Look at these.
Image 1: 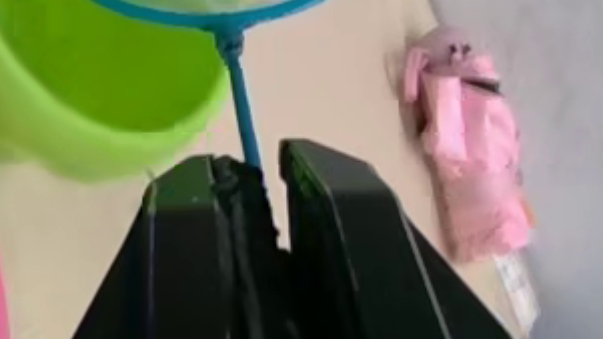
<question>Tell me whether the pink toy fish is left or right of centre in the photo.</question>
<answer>right</answer>
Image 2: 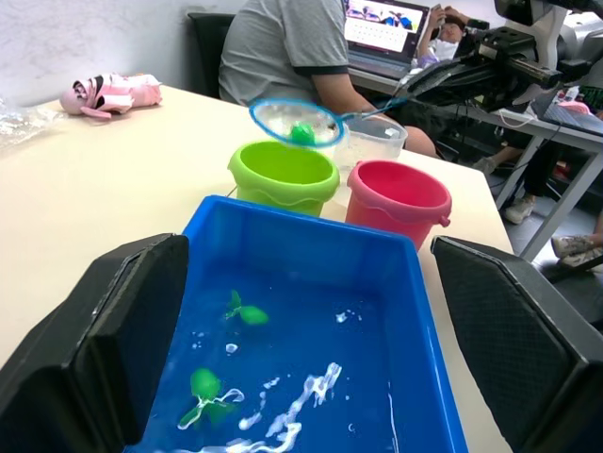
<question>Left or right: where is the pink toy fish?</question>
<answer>left</answer>
